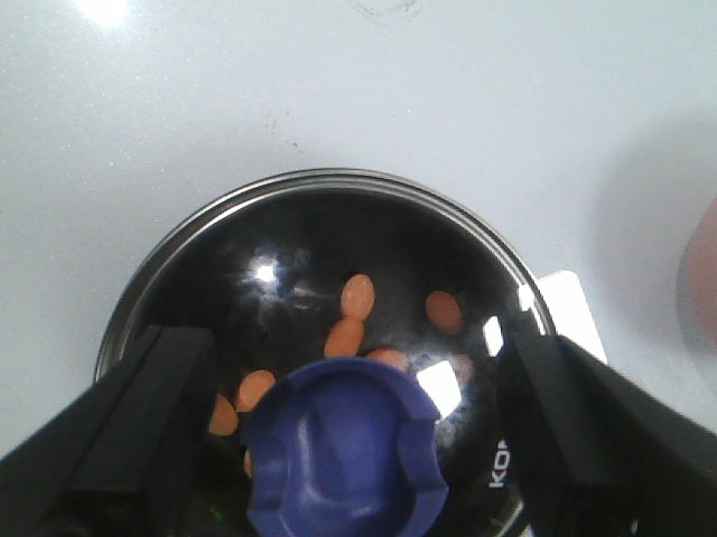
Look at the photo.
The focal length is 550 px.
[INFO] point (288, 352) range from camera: 27.8 cm
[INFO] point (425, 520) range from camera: 15.6 cm
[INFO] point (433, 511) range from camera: 15.6 cm
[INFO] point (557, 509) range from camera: 8.0 cm
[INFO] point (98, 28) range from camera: 27.3 cm
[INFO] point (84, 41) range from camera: 27.2 cm
